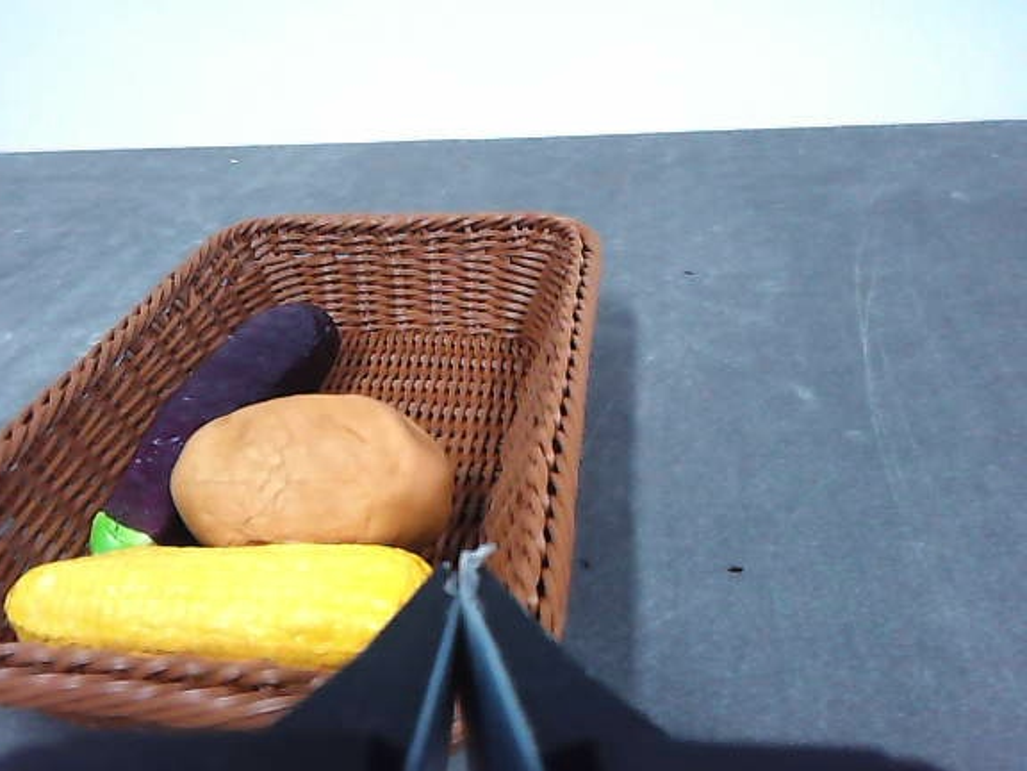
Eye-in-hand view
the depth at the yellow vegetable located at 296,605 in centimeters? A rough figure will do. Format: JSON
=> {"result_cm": 21}
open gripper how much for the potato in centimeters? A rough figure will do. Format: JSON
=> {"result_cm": 5}
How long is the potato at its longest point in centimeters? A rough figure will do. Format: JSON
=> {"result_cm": 9}
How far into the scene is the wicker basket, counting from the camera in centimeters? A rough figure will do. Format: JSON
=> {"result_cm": 41}
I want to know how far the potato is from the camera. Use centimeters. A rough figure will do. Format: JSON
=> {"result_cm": 24}
